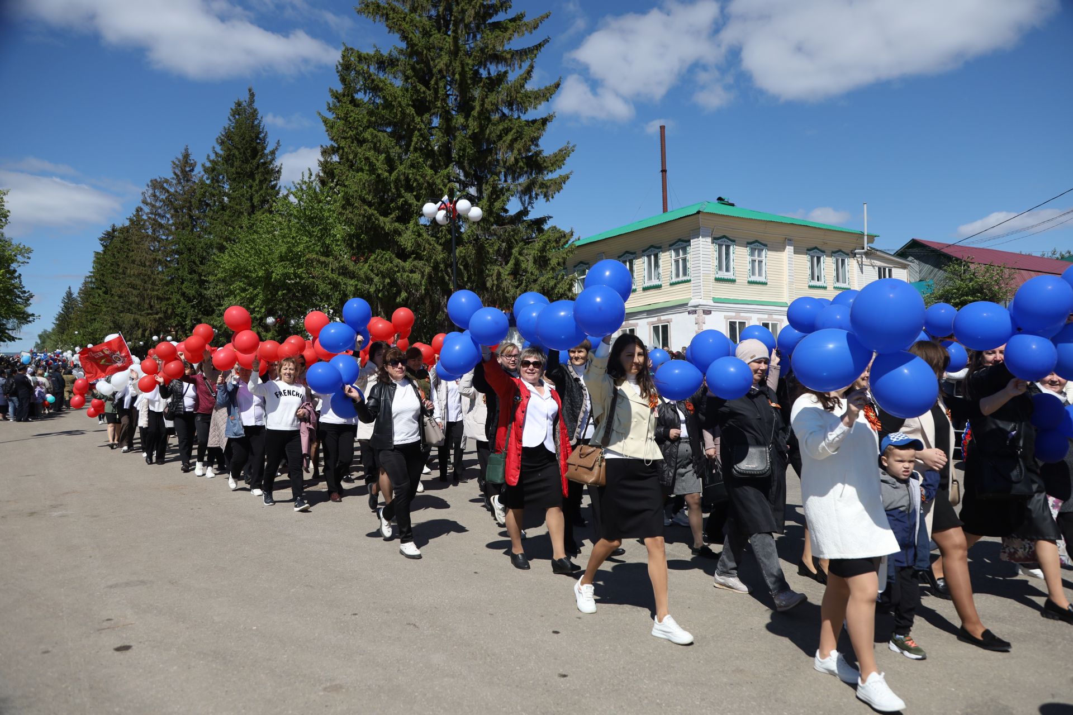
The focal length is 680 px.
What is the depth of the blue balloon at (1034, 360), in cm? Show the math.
Edge pixels: (1003, 357), (1057, 357)
Actual size ≈ 32.5 cm
Apparent size = 1057 - 1003 = 54 px
Depth = focal length · actual size / apparent size = 680 · 32.5 / 54 = 409.3 cm
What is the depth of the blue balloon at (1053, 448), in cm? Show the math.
Edge pixels: (1034, 446), (1069, 446)
Actual size ≈ 23.0 cm
Apparent size = 1069 - 1034 = 35 px
Depth = focal length · actual size / apparent size = 680 · 23.0 / 35 = 446.9 cm
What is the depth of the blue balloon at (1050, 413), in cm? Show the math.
Edge pixels: (1047, 393), (1047, 429)
Actual size ≈ 24.6 cm
Apparent size = 429 - 393 = 36 px
Depth = focal length · actual size / apparent size = 680 · 24.6 / 36 = 464.7 cm
